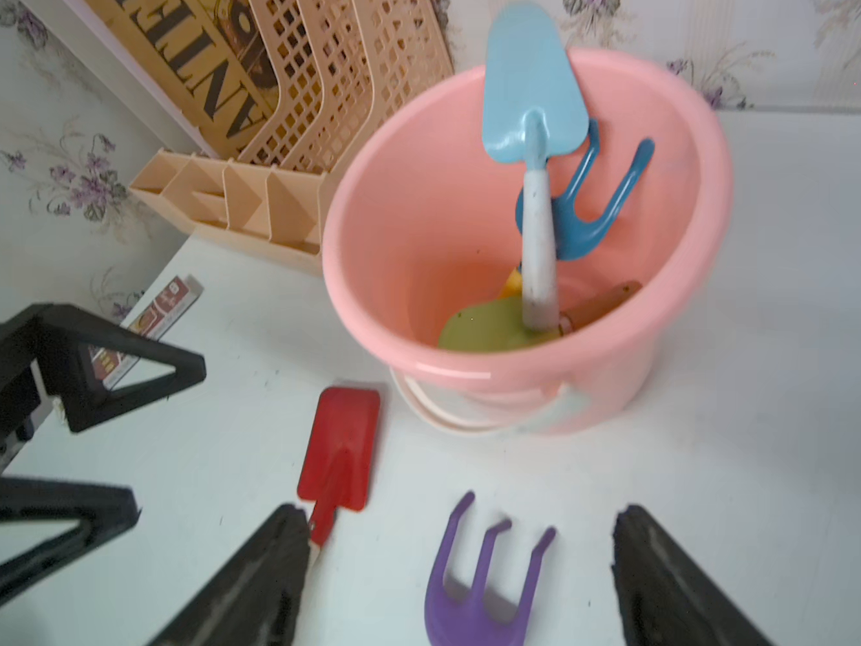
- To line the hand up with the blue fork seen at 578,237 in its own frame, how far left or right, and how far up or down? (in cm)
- Right 8.7 cm, down 2.4 cm
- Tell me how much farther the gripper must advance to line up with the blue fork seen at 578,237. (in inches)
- 8.8 in
